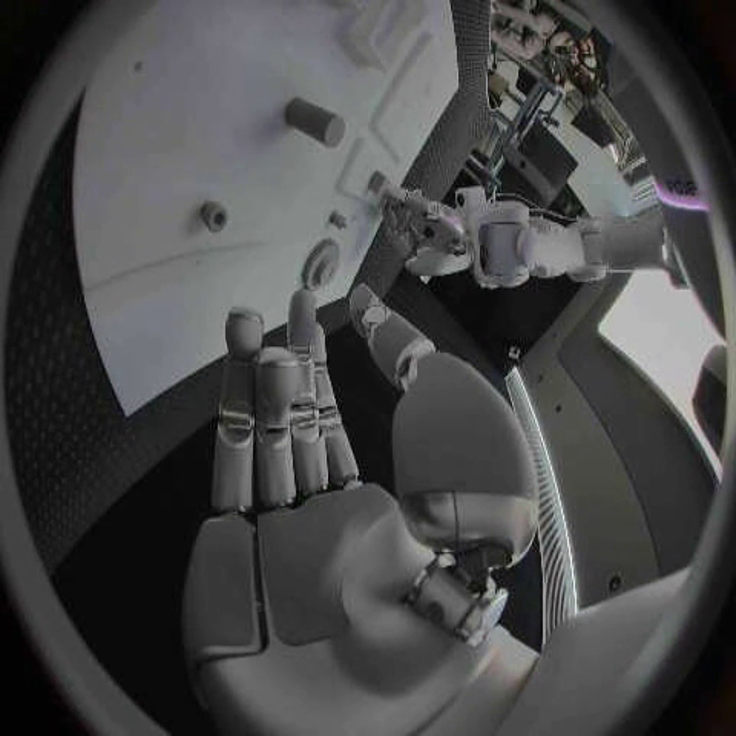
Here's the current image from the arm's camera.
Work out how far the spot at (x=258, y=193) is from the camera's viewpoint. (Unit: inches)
I'd say 4.8 inches.
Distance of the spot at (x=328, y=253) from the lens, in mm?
Roughly 251 millimeters from the viewpoint.
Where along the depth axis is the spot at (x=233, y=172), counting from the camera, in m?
0.094 meters.
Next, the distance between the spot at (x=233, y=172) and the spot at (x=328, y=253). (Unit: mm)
Around 163 millimeters, point to point.
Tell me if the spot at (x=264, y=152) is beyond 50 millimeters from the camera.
yes
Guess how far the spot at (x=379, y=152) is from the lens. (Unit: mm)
Approximately 203 millimeters.
